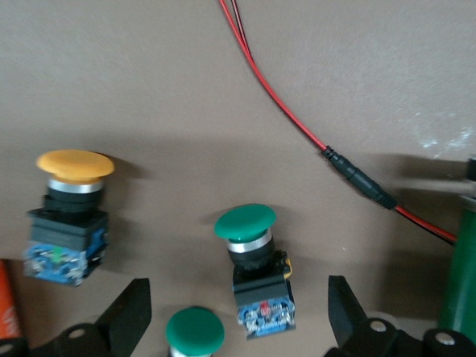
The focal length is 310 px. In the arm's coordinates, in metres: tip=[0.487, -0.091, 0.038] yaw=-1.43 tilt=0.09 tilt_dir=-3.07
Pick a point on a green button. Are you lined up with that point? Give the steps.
Green button: at (256, 272)
Where the gripper would land: (243, 263)
Gap right in the image ≈ 0.007 m
Gap up in the image ≈ -0.007 m
Image right, in the arm's axes = (cos(yaw), sin(yaw)) = (cos(-1.43), sin(-1.43)) = (0.140, -0.990)
Image up, in the arm's axes = (-sin(yaw), cos(yaw)) = (0.990, 0.140)
Move = gap right · image right + gap up · image up = 0.007 · (0.140, -0.990) + (-0.007) · (0.990, 0.140) = (-0.006, -0.008) m
Target = tip + move = (0.487, -0.091) + (-0.006, -0.008) = (0.481, -0.099) m
Length of the move = √((-0.006)² + (-0.008)²) = 0.010 m
Lined up (within 0.02 m)? 0.010 < 0.02, so yes
